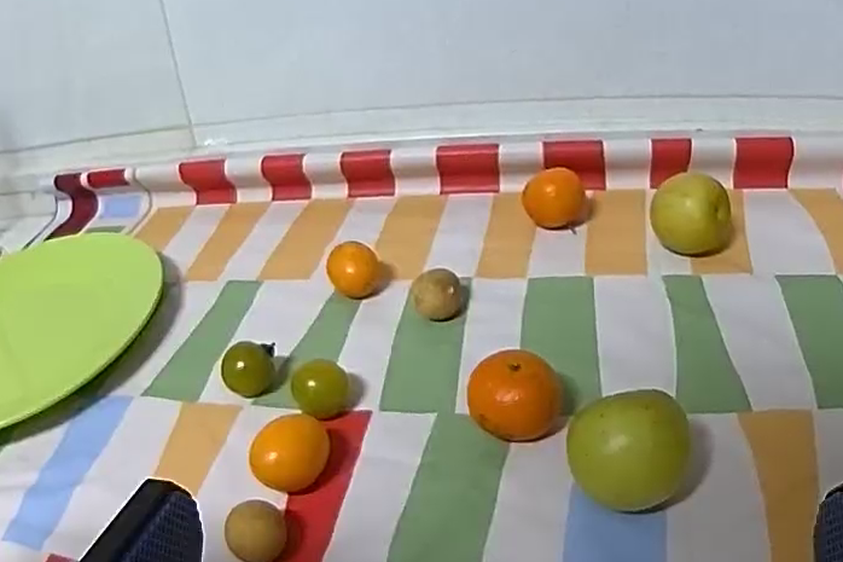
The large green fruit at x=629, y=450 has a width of 4.9 cm.
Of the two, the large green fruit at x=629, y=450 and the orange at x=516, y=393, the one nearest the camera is the large green fruit.
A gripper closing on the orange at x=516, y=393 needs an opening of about 4.3 cm.
